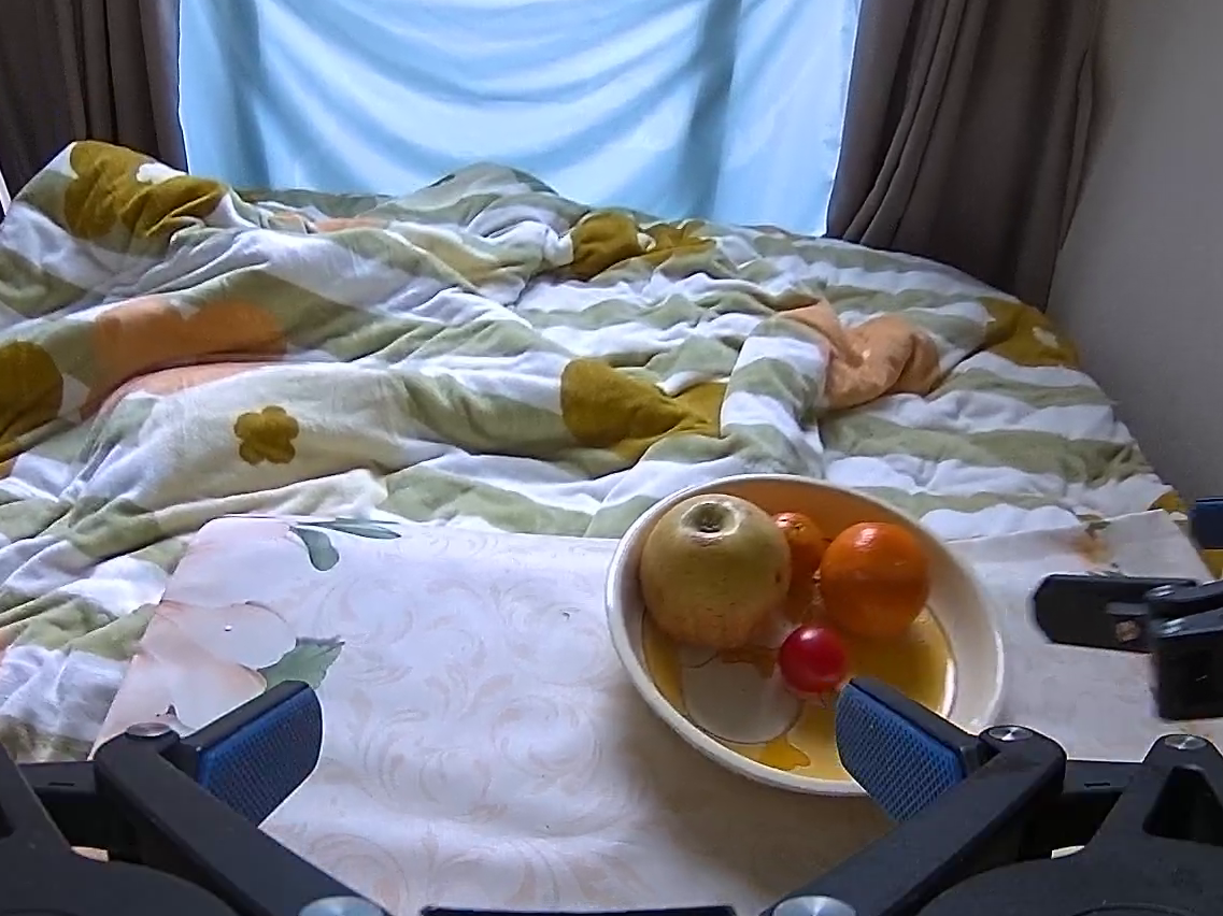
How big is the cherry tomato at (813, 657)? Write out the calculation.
Real size: about 3.2 cm
Edges: (813, 625), (813, 695)
Apparent size = 695 - 625 = 70 px
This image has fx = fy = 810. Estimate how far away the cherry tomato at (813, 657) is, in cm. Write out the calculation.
Distance = focal length * real size / apparent size = 810 * 3.2 / 70 = 37.0 cm
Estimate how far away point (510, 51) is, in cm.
130.1
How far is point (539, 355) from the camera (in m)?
0.83
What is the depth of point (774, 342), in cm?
88.0
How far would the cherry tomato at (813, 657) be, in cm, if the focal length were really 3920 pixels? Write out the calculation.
Distance = focal length * real size / apparent size = 3920 * 3.2 / 70 = 179.2 cm
